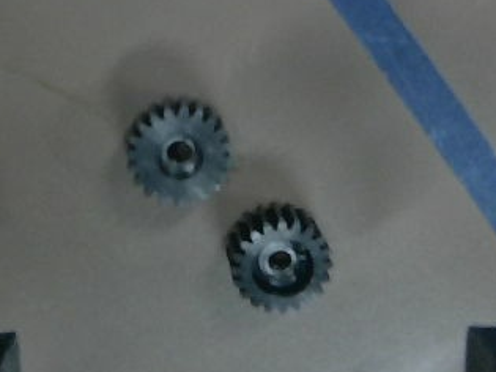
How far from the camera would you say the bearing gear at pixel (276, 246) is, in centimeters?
Roughly 15.8 cm.
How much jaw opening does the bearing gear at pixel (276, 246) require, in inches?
Roughly 0.8 in.
